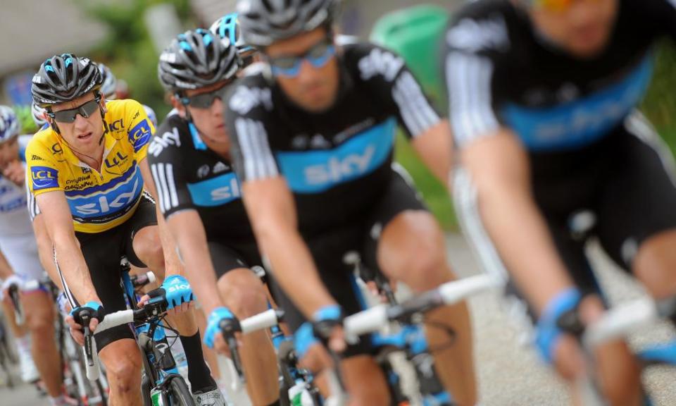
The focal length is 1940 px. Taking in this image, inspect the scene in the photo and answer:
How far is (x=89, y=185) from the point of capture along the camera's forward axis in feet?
45.0

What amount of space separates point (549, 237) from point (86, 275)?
614cm

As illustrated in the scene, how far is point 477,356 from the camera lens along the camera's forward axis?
15320mm

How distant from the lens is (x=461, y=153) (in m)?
6.33

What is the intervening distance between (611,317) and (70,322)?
6001 mm

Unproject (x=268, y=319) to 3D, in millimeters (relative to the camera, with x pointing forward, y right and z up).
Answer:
(9156, -327, -549)

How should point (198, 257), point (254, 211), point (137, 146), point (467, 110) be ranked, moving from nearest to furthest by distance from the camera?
point (467, 110)
point (254, 211)
point (198, 257)
point (137, 146)

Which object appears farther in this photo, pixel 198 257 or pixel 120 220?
pixel 120 220

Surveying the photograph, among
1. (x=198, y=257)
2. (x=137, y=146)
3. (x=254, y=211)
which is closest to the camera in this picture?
(x=254, y=211)

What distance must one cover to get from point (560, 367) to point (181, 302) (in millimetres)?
6097

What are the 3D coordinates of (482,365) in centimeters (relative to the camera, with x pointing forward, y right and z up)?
(1480, 110, -124)

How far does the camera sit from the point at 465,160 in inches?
247

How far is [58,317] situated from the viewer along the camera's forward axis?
1870 centimetres

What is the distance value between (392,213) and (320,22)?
4.13ft

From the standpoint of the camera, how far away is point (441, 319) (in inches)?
334

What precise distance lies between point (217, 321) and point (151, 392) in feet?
10.1

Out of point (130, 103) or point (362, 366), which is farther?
point (130, 103)

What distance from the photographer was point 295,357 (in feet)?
36.3

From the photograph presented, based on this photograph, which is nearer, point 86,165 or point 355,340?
point 355,340

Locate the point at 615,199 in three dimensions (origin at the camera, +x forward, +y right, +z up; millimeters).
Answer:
(7027, 1004, 11)

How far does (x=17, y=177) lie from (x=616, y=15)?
12768 millimetres

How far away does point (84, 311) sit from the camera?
35.6ft

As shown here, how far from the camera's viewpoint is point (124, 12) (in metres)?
70.4
